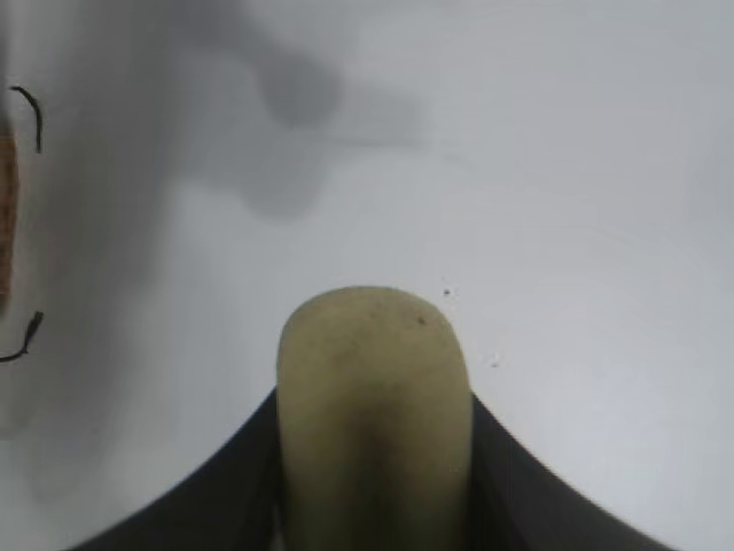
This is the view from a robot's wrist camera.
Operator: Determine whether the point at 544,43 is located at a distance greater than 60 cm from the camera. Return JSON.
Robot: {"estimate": false}
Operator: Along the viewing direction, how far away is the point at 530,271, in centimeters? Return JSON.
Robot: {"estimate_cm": 29.5}
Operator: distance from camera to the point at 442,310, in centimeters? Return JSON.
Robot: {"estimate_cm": 29.9}
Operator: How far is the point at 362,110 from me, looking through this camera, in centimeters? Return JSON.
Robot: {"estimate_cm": 29.7}
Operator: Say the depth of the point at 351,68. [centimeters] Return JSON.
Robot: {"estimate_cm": 29.6}
